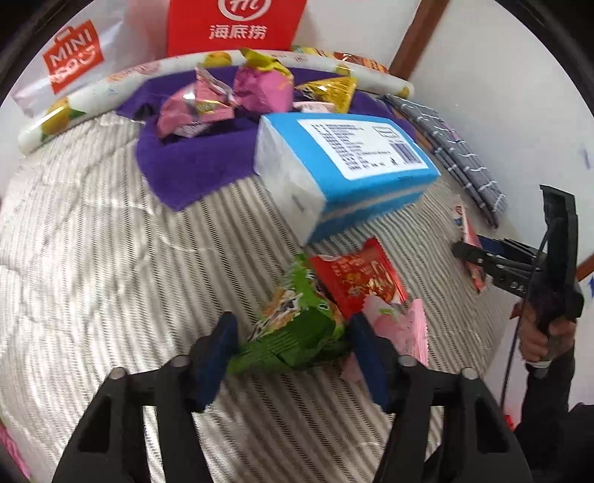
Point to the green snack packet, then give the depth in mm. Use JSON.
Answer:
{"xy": [293, 331], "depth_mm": 95}

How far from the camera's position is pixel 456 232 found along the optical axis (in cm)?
23.8

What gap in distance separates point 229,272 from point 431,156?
15.76 inches

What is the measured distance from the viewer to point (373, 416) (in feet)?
0.40

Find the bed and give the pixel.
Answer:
[93, 259]

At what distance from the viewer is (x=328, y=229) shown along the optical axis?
0.517 ft

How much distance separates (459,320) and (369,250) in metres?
0.13

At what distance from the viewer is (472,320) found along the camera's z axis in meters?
0.18

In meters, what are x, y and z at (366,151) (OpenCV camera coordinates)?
(0.054, -0.078, 0.148)

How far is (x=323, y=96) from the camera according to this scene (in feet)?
0.84

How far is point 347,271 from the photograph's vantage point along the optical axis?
0.436ft

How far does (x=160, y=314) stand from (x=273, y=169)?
0.411 feet

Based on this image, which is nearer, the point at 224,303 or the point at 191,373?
the point at 191,373

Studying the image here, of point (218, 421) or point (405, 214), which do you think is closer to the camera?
point (218, 421)

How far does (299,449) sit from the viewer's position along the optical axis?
102 millimetres

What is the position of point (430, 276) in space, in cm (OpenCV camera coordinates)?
(13.1, 1.7, 18.9)

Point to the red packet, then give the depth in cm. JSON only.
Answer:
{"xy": [356, 279], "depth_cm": 13.4}

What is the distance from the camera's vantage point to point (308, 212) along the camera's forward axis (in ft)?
0.46

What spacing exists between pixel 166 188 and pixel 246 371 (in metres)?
0.14
